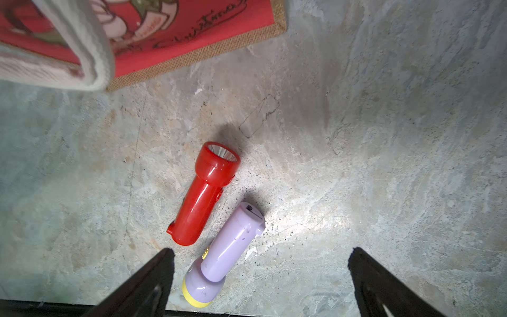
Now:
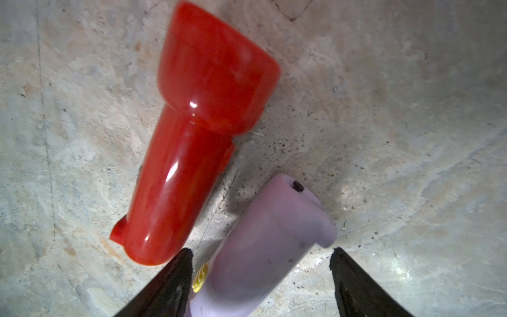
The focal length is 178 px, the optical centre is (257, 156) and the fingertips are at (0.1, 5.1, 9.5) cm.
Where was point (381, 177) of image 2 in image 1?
[290, 204]
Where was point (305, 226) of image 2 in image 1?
[250, 224]
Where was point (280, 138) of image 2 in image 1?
[245, 185]
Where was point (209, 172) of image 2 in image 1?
[212, 202]
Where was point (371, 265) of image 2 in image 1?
[292, 250]
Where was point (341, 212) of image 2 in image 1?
[275, 221]
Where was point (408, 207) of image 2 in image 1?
[304, 219]
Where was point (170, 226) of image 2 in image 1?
[194, 226]
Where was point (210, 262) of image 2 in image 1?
[209, 247]
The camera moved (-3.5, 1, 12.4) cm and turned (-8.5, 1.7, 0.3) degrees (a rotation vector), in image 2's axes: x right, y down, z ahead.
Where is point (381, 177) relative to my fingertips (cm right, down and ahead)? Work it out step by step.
In image 1: (290, 204)
Lens distortion: small
Without the rotation = (290, 204) rotated by (8.5, -1.7, -0.3) degrees = (284, 176)
Disparity in x = 284 - 381 = -97 px
Pixels from centre = 284 - 257 = 27 px
Depth = (focal length * move right - pixels from centre * move ahead) / disparity = (178 * (-3.5) - 27 * 12.4) / (-97) = (-623 - 334.8) / (-97) = -957.8 / (-97) = 9.9 cm
Right of the camera = (x - centre x) * depth / focal length = (381 - 257) * 9.9 / 178 = 6.9 cm
Down from the camera = (y - centre y) * depth / focal length = (177 - 156) * 9.9 / 178 = 1.2 cm
Offset = (right, down, depth) - fingertips = (6.9, 1.2, 9.9) - (0.1, 5.1, 9.5) = (6.8, -3.9, 0.4) cm
Would the fingertips close on that exact spot? no
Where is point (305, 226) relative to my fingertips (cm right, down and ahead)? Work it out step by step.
In image 1: (250, 224)
Lens distortion: small
Without the rotation = (250, 224) rotated by (8.5, -1.7, -0.3) degrees = (245, 195)
Disparity in x = 245 - 305 = -60 px
Pixels from centre = 245 - 257 = -12 px
Depth = (focal length * move right - pixels from centre * move ahead) / disparity = (178 * (-3.5) - (-12) * 12.4) / (-60) = (-623 - (-148.8)) / (-60) = -474.2 / (-60) = 7.9 cm
Right of the camera: about 2.1 cm
Down from the camera: about 2.9 cm
Offset = (right, down, depth) - fingertips = (2.1, 2.9, 7.9) - (0.1, 5.1, 9.5) = (2.0, -2.2, -1.6) cm
Would the fingertips close on that exact spot? no
